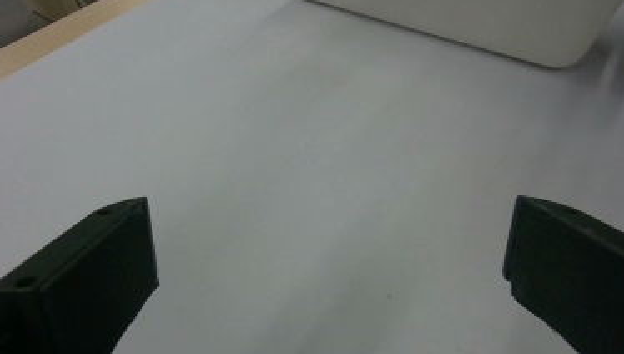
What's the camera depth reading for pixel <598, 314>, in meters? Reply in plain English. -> The depth is 0.070 meters.
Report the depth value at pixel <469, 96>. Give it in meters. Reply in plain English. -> 0.281 meters from the camera.
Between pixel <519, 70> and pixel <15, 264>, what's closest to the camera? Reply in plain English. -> Pixel <15, 264> is nearer the lens.
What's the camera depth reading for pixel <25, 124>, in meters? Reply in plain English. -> Around 0.266 meters.
